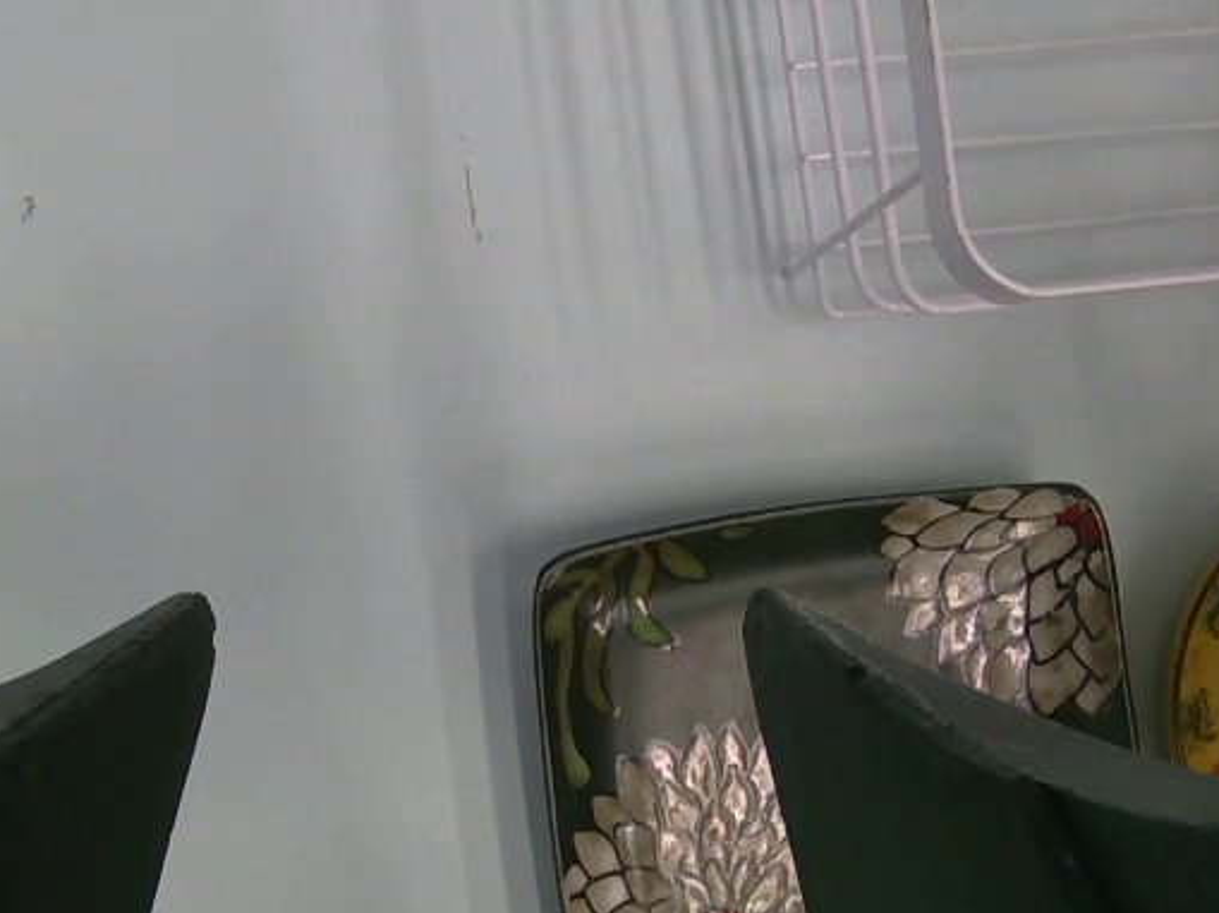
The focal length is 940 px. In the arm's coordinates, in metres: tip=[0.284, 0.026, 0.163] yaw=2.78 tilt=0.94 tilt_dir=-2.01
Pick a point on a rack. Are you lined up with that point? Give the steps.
Rack: pixel (1019, 89)
Spot straight below the gripper: (433, 585)
Error right in the image ≈ 0.211 m
Error up in the image ≈ 0.175 m
Image right, in the arm's axes = (cos(yaw), sin(yaw)) = (cos(2.78), sin(2.78)) = (-0.935, 0.354)
Image up, in the arm's axes = (-sin(yaw), cos(yaw)) = (-0.354, -0.935)
Move = error right × image right + error up × image up = 0.211 × (-0.935, 0.354) + 0.175 × (-0.354, -0.935) = (-0.259, -0.089) m
Target = tip + move = (0.284, 0.026) + (-0.259, -0.089) = (0.025, -0.063) m
Length of the move = √((-0.259)² + (-0.089)²) = 0.274 m
Lined up (within 0.02 m)? 0.274 ≥ 0.02, so no
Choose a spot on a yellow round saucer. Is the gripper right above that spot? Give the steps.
Yellow round saucer: pixel (1210, 652)
Spot straight below the gripper: (433, 585)
Error right in the image ≈ 0.277 m
Error up in the image ≈ -0.028 m
Image right, in the arm's axes = (cos(yaw), sin(yaw)) = (cos(2.78), sin(2.78)) = (-0.935, 0.354)
Image up, in the arm's axes = (-sin(yaw), cos(yaw)) = (-0.354, -0.935)
Move = error right × image right + error up × image up = 0.277 × (-0.935, 0.354) + (-0.028) × (-0.354, -0.935) = (-0.249, 0.124) m
Target = tip + move = (0.284, 0.026) + (-0.249, 0.124) = (0.035, 0.150) m
Length of the move = √((-0.249)² + 0.124²) = 0.278 m
Lined up (within 0.02 m)? 0.278 ≥ 0.02, so no
